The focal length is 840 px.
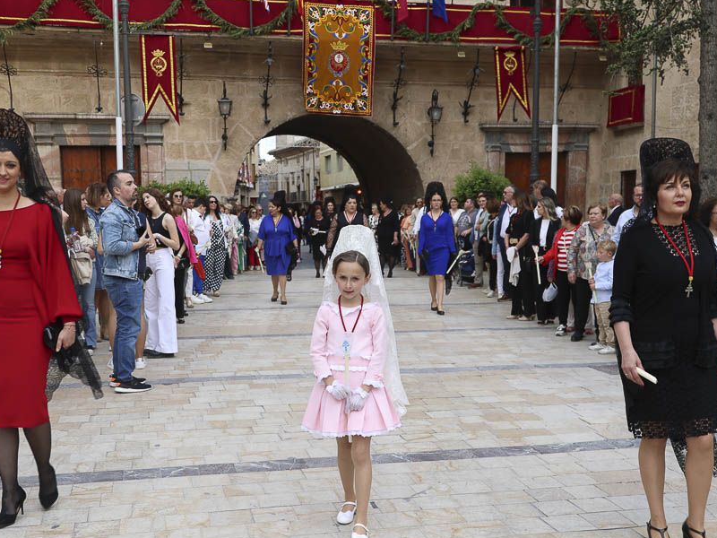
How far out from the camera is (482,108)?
22.8 metres

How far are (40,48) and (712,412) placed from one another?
19.4 meters

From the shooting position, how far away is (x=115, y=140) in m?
20.5

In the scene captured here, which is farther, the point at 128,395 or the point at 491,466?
the point at 128,395

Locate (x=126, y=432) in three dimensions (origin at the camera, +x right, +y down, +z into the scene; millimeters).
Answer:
(-1681, 1187, 6056)

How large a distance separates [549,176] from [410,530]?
66.3 ft

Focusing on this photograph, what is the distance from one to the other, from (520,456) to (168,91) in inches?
659

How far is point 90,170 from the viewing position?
20.8 meters

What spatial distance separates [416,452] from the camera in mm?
5577

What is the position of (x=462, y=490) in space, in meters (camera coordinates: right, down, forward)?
(0.60, 1.29, 4.83)

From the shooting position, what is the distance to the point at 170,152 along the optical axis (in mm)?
21067

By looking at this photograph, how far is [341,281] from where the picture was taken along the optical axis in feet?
13.5

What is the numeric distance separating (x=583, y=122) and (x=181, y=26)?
11097 mm

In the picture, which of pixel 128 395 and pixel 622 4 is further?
pixel 622 4

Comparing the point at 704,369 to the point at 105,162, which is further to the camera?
the point at 105,162

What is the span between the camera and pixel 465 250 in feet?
53.8

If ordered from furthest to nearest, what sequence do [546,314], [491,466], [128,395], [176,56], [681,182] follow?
[176,56] → [546,314] → [128,395] → [491,466] → [681,182]

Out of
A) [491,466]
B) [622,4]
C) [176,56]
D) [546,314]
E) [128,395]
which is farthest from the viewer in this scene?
[176,56]

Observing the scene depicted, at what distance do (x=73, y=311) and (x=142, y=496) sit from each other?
1.15 meters

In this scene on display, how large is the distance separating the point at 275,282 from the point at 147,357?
498cm

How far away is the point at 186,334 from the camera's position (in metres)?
10.6

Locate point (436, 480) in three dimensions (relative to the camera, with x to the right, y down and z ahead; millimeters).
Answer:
(473, 1273, 5029)

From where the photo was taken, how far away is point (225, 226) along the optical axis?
17813mm
